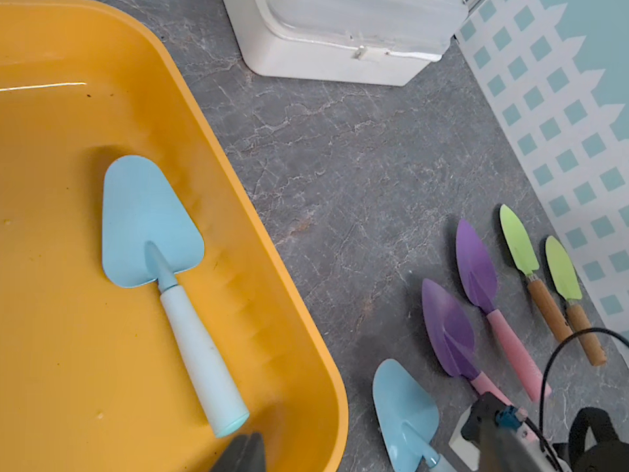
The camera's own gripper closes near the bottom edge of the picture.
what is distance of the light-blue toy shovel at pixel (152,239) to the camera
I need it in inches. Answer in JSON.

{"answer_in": 13.2}

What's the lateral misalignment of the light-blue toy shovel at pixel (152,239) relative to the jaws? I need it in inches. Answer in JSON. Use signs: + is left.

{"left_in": 6.4}

